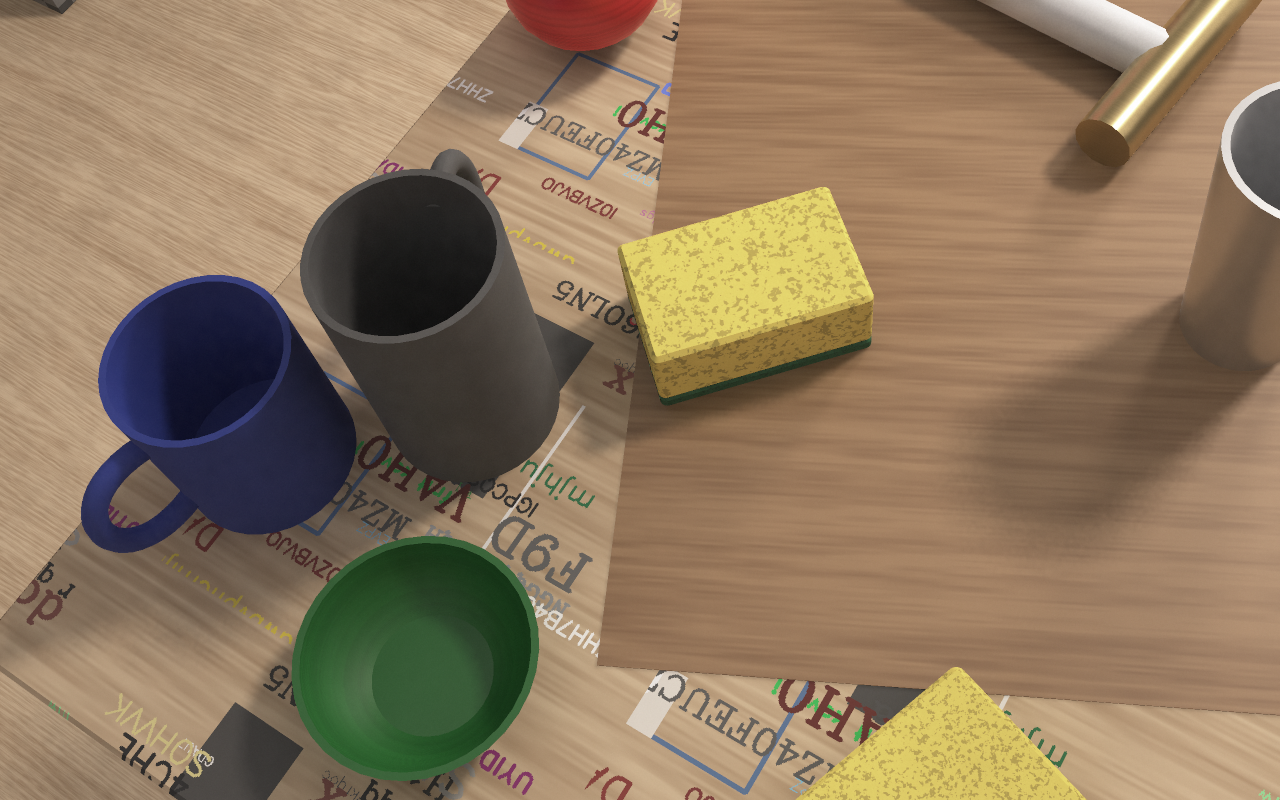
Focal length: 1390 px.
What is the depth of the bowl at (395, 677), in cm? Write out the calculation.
Real size: about 9.3 cm
Endpoints: (323, 750), (506, 567)
Size in the image = sqrt((506 - 323)^2 + (750 - 567)^2) = 259 px
Depth = focal length * real size / size in the image = 1390 * 9.3 / 259 = 49.9 cm
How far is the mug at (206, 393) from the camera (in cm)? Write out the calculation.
Real size: about 10.4 cm
Endpoints: (191, 278), (225, 528)
Size in the image = sqrt((225 - 191)^2 + (528 - 278)^2) = 252 px
Depth = focal length * real size / size in the image = 1390 * 10.4 / 252 = 57.4 cm
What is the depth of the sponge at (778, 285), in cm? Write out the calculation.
Real size: about 9.4 cm
Endpoints: (638, 327), (859, 262)
Size in the image = sqrt((859 - 638)^2 + (327 - 262)^2) = 230 px
Depth = focal length * real size / size in the image = 1390 * 9.4 / 230 = 56.8 cm
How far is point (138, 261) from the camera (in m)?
1.611
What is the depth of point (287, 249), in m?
1.593
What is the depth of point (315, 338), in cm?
62.5
